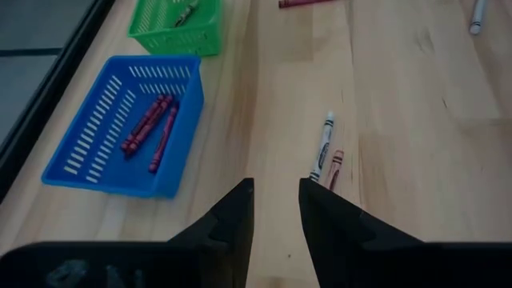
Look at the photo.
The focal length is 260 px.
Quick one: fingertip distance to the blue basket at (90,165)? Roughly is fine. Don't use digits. Twenty-four centimetres
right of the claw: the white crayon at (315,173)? Yes
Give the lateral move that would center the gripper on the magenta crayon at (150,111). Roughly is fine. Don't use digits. Left: fourteen centimetres
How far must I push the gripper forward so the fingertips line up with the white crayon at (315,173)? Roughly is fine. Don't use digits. Thirteen centimetres
